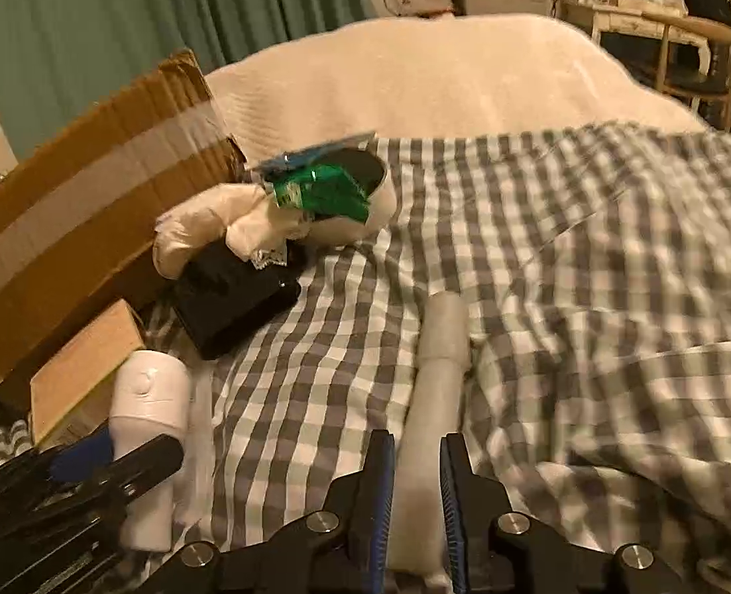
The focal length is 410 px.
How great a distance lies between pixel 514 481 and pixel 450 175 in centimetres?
23.0

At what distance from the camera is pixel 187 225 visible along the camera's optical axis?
0.722 ft

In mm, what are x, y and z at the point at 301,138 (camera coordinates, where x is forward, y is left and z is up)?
(393, 67, 162)

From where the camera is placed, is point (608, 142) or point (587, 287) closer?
point (587, 287)

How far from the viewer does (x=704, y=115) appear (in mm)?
1514

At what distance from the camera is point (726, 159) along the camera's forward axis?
0.20 m

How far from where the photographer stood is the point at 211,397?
209mm

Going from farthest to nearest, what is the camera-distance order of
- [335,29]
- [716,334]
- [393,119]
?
[335,29] > [393,119] > [716,334]

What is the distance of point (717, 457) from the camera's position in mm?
90

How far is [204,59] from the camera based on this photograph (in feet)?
6.39

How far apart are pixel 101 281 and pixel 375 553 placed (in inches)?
10.09

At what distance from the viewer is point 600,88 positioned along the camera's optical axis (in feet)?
1.25

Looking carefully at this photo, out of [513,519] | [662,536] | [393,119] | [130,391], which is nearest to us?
[513,519]

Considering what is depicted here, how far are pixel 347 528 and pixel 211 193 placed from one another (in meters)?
0.22

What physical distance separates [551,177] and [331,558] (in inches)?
10.36

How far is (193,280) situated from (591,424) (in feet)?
0.71

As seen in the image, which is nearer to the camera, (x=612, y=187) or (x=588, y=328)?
(x=588, y=328)

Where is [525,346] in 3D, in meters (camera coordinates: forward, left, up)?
(0.153, -0.063, -0.019)

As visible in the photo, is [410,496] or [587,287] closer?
[410,496]

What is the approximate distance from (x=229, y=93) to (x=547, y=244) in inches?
19.58

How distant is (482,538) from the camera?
0.07m

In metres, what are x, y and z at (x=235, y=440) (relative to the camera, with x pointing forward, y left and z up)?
(0.172, 0.060, -0.063)

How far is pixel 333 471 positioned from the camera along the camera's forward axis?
147mm
